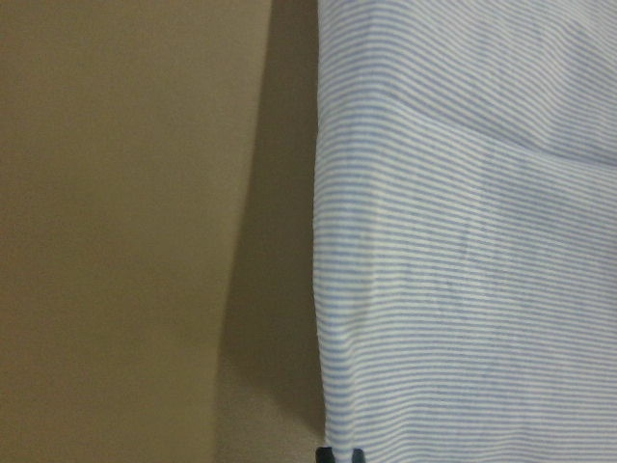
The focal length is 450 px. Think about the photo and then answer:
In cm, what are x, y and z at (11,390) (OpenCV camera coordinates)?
(-10.6, 5.6, 15.9)

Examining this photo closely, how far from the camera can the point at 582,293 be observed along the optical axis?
22.2cm

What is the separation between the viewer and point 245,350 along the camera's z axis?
17.9 centimetres

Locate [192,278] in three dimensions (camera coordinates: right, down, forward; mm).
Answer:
(-45, 17, 173)

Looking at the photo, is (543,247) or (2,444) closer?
(2,444)

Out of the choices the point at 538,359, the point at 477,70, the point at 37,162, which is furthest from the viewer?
the point at 538,359

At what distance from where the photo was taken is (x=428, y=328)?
193 millimetres

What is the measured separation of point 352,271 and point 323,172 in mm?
39

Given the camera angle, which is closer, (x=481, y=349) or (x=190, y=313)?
(x=190, y=313)

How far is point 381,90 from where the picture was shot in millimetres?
173

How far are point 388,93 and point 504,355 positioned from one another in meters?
0.132

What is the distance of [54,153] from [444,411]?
18.8 centimetres

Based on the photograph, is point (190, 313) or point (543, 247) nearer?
point (190, 313)

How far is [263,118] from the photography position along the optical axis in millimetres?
177

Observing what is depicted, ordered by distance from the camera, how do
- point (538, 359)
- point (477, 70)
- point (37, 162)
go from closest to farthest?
point (37, 162), point (477, 70), point (538, 359)

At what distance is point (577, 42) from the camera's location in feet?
0.705

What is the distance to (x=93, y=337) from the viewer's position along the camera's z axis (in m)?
0.165

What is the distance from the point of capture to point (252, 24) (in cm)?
17.4

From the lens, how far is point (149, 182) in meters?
0.167

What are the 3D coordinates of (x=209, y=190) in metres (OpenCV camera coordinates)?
(-0.038, -0.017, 0.173)

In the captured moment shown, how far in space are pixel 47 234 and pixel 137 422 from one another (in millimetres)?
77

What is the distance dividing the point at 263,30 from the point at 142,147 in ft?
0.214

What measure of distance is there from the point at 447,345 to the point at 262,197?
104 mm
